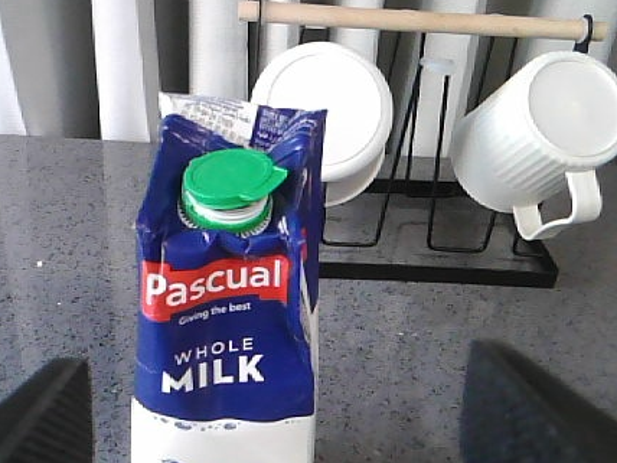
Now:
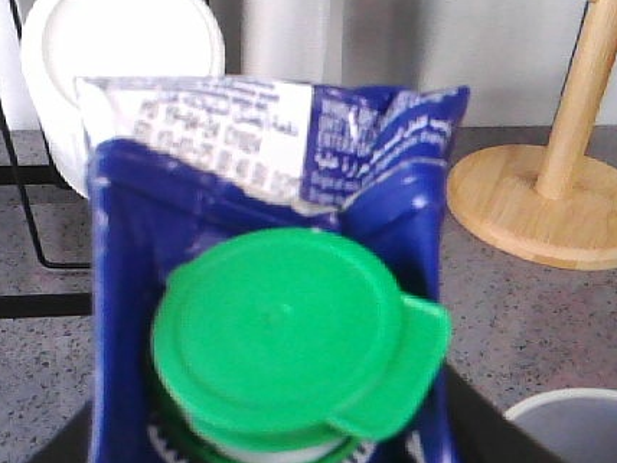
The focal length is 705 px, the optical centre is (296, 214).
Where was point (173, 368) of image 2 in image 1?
moved
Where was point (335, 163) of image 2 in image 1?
moved
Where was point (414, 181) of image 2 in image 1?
moved
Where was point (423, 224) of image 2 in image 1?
moved
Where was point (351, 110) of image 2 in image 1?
moved
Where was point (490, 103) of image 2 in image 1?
out of view
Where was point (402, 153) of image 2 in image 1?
moved
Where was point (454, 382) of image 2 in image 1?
on the gripper
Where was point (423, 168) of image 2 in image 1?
moved
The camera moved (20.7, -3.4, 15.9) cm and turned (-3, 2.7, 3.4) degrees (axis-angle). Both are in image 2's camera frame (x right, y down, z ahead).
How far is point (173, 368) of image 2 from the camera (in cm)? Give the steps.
In image 1: it moved, so can't triangulate
Depth by eye ≈ 7.5 cm
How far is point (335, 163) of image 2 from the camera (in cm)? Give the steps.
In image 1: it moved, so can't triangulate
Depth by eye ≈ 9.2 cm
